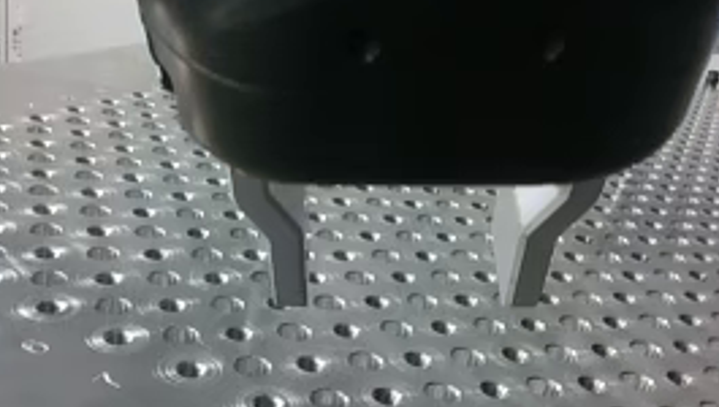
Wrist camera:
Q1. What's nearer the camera in this picture, the spot at pixel x=50, y=269 or the spot at pixel x=419, y=272? Tell me briefly.
A1. The spot at pixel x=50, y=269 is closer to the camera.

Q2. What's nearer the camera in this picture, the spot at pixel x=405, y=318 or the spot at pixel x=156, y=80? Tell me briefly.
A2. The spot at pixel x=405, y=318 is closer to the camera.

Q3. What's nearer the camera in this picture, the spot at pixel x=663, y=150 or the spot at pixel x=468, y=204? Tell me briefly.
A3. The spot at pixel x=468, y=204 is closer to the camera.

Q4. Using depth, how far is the spot at pixel x=405, y=318 from the spot at pixel x=663, y=150? (Unit: centimetres) Tell me briefly.
A4. My estimate is 27cm.

Q5. What depth does the camera see the spot at pixel x=622, y=392 at? (Unit: centimetres) Tell me briefly.
A5. I'd say 21cm.

